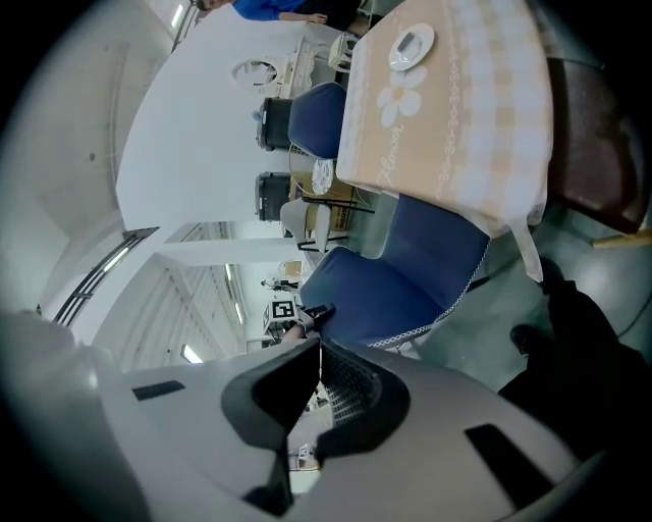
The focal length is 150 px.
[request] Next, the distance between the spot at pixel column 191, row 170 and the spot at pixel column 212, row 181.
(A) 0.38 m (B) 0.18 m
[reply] A
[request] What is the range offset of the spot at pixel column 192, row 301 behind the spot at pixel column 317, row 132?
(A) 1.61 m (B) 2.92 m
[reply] A
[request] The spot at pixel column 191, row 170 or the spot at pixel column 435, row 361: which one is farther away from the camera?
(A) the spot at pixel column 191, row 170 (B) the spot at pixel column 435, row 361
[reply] A
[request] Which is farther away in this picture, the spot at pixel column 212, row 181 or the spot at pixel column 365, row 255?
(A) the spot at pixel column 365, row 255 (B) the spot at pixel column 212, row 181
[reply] B
